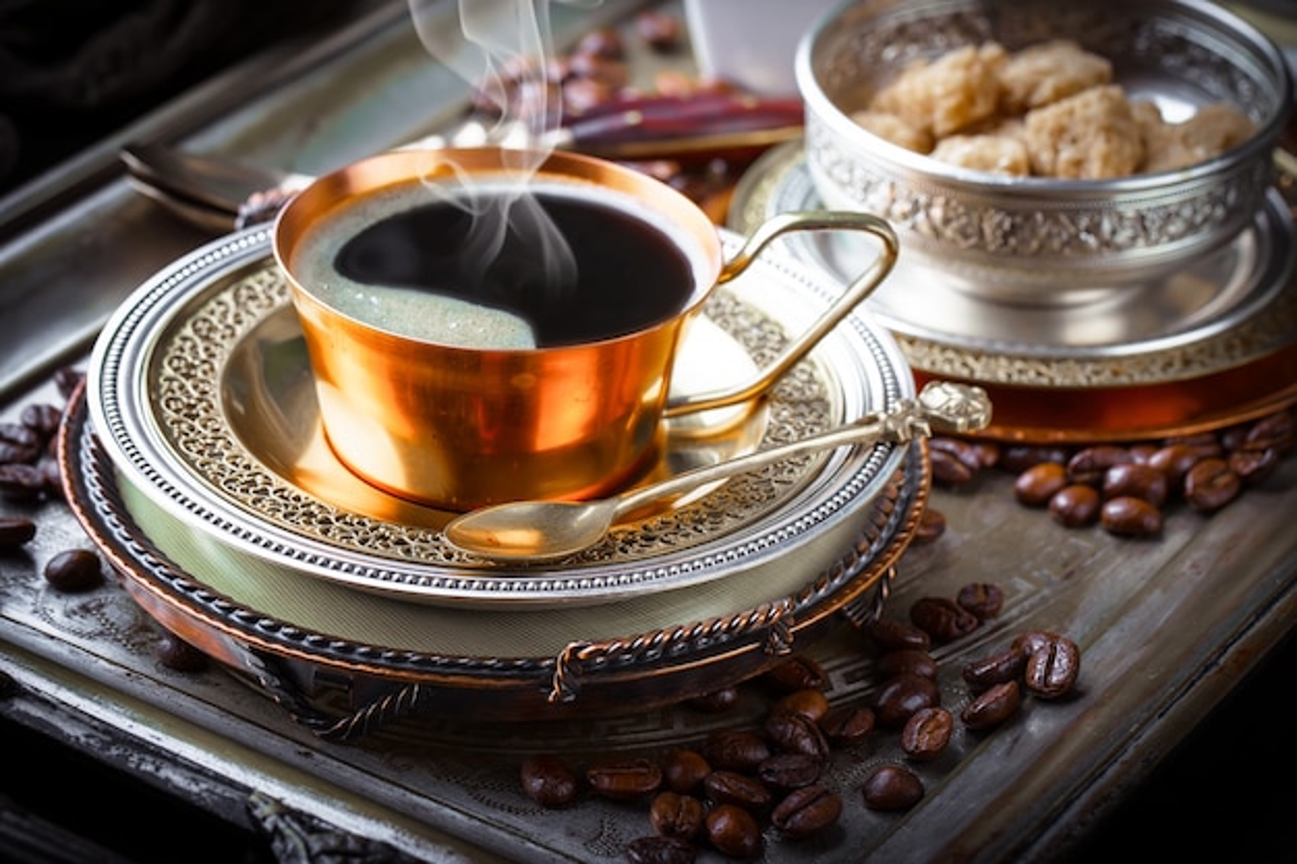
Query: Which of the two, the spoon on saucer or the brown sugar lump seen at <945, 90>, is further from the camera?
Result: The brown sugar lump.
Query: Estimate the coffee bean seen at <624, 778>'s real width, not how big it looks in the image.
Result: 7 mm.
Query: Kindly provide the distance between the brown sugar lump seen at <945, 90> and the spoon on saucer seen at <599, 514>.
Result: 180 mm.
Query: Estimate the real-world distance between the silver plate with filigree seen at <318, 521> and the coffee bean seen at <624, 778>.
Result: 70 mm.
Query: If you measured the copper coffee cup seen at <523, 390> with a tape, what would you get along its longest side?
Result: 104 mm.
Query: Looking at this photo, what's the depth of the coffee bean seen at <624, 778>?
Result: 447 mm.
Query: Let me know the length of the coffee bean seen at <624, 778>.
Result: 13 mm.
